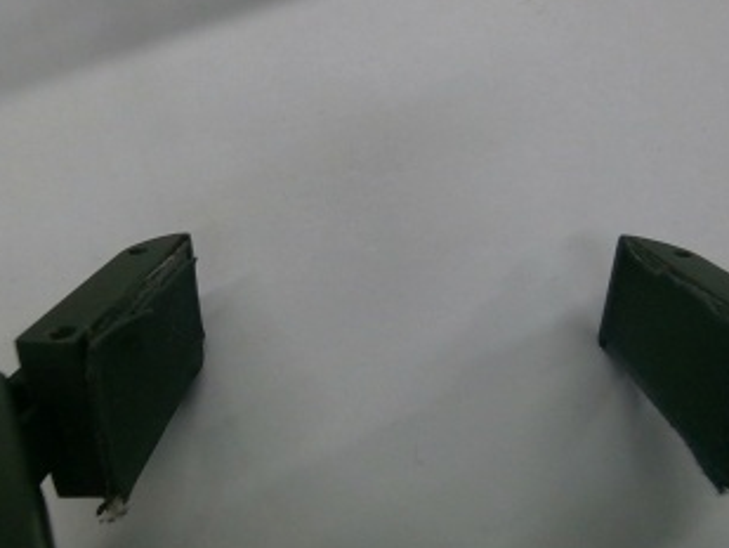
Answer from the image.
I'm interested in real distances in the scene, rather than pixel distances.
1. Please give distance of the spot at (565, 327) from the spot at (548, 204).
roughly 0.030 meters
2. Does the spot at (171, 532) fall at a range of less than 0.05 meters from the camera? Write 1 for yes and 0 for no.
0
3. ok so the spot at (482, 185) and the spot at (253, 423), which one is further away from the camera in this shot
the spot at (482, 185)
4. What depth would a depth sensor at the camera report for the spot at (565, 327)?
roughly 0.108 meters
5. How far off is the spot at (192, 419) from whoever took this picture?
roughly 0.100 meters
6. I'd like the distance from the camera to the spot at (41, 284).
roughly 0.112 meters
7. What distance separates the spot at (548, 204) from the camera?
roughly 0.120 meters
